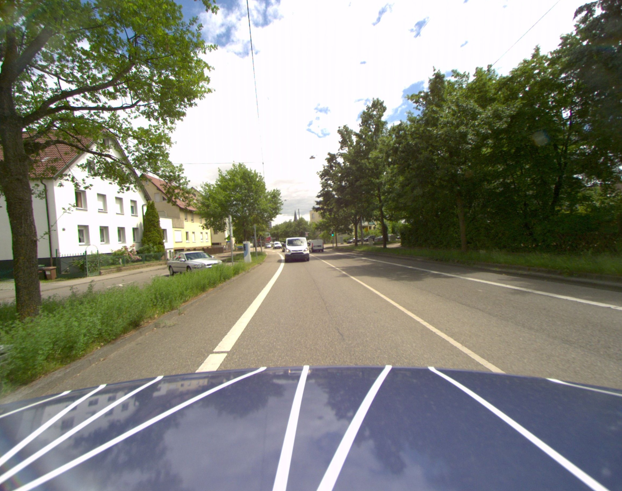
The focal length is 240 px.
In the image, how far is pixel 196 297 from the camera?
695cm

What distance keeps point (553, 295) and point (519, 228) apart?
8.38m

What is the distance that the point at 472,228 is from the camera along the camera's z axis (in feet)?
55.5

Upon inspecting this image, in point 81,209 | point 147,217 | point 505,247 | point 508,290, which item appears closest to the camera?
point 508,290

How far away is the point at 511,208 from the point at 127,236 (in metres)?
31.3

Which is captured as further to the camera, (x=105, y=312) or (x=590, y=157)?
(x=590, y=157)

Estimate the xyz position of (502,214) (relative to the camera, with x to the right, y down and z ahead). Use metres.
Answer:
(12.13, -1.95, 15.65)

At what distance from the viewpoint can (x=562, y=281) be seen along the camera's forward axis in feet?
25.0

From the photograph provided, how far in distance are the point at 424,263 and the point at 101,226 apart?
86.9 feet

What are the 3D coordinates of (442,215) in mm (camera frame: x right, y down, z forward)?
(10999, -2491, 20604)

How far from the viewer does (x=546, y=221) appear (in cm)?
1306

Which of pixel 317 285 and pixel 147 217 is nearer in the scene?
pixel 317 285

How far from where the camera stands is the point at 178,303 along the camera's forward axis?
5.81m

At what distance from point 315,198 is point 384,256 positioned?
65.3ft

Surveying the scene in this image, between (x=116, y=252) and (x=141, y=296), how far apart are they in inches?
775

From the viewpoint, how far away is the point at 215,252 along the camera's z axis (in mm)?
38774

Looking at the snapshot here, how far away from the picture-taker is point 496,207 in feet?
43.3

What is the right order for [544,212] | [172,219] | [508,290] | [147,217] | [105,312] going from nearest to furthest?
[105,312] → [508,290] → [544,212] → [147,217] → [172,219]

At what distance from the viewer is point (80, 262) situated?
16.8 m

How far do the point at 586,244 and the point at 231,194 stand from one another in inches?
983

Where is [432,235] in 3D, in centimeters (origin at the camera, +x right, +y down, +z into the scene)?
(1118, -91, 2261)

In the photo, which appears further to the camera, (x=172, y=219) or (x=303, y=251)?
(x=172, y=219)

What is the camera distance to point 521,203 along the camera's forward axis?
12.2 metres
